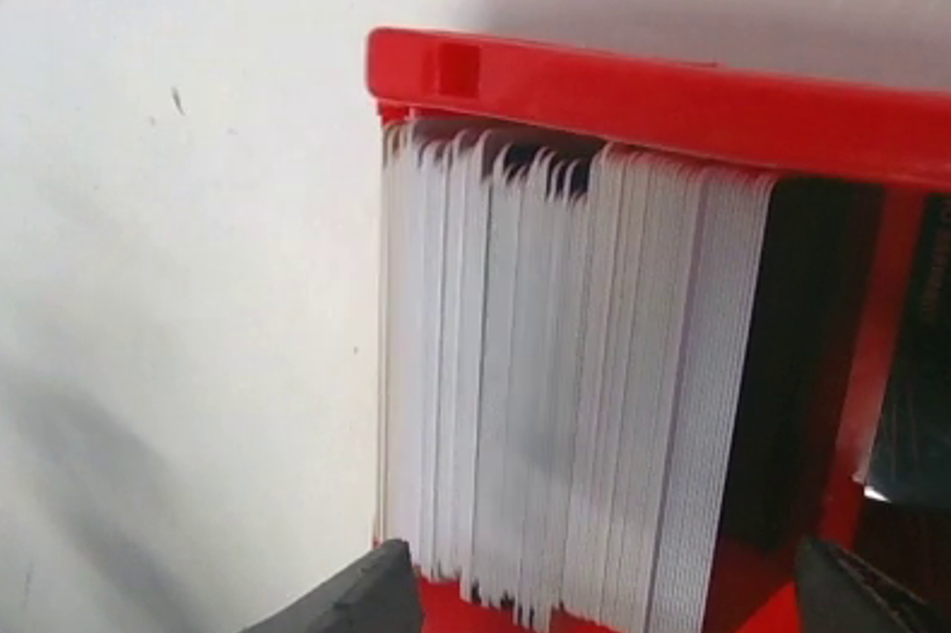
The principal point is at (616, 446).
From the spot where the gripper fingertips meet, where is the credit cards? I want three numbers in centimeters, along the camera axes x right, y down, z forward. -> (-0.5, -2.0, 1.5)
